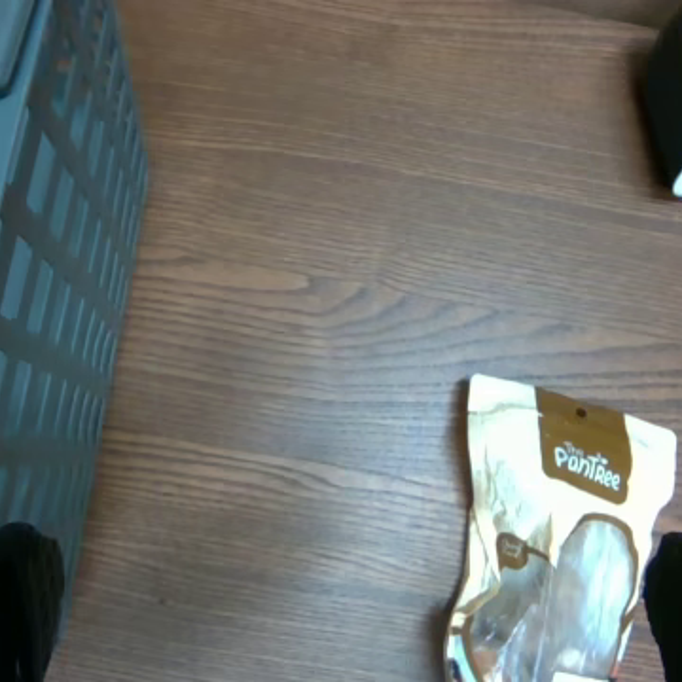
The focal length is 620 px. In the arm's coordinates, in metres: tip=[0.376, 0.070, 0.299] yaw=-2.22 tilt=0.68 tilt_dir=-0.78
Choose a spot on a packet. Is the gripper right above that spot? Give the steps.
Packet: at (574, 463)
Spot straight below the gripper: (296, 497)
Offset right in the picture ~ 0.168 m
Offset up in the picture ~ 0.022 m
Picture right, in the arm's axes = (cos(yaw), sin(yaw)) = (cos(-2.22), sin(-2.22)) = (-0.605, -0.797)
Picture up, in the arm's axes = (-sin(yaw), cos(yaw)) = (0.797, -0.605)
Move = offset right * picture right + offset up * picture up = 0.168 * (-0.605, -0.797) + 0.022 * (0.797, -0.605) = (-0.084, -0.147) m
New position = tip + move = (0.376, 0.070) + (-0.084, -0.147) = (0.292, -0.077) m
Length of the move = sqrt((-0.084)**2 + (-0.147)**2) = 0.169 m
Lined up (within 0.02 m)? 0.169 >= 0.02, so no
